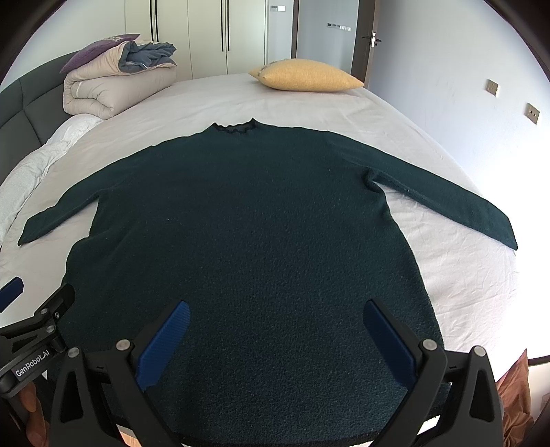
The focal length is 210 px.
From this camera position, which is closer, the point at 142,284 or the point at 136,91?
the point at 142,284

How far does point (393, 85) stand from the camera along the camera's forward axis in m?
1.463

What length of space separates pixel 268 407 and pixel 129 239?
24.4 cm

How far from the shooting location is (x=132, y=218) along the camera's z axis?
0.248m

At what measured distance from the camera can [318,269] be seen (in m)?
0.201

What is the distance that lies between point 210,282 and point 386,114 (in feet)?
2.496

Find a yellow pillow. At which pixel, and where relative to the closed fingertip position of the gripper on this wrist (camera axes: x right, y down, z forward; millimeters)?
(306,74), offset (118, -656, 491)

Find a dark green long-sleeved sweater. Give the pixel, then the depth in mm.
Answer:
(248, 220), 242 mm

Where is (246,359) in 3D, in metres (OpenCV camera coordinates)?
(-0.023, 0.097, 0.147)

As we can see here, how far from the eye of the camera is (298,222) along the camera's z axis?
0.240 meters

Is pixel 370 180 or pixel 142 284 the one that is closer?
pixel 142 284

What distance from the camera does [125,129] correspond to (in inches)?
21.01

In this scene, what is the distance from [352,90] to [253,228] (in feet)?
3.149

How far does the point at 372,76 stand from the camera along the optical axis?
5.617ft

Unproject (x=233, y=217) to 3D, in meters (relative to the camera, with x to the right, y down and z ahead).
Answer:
(-0.049, -0.024, 0.246)

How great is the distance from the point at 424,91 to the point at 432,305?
77.60 inches

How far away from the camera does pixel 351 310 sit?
0.571 ft

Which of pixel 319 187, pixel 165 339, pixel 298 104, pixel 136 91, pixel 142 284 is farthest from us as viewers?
pixel 136 91

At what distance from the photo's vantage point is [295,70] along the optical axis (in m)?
0.610
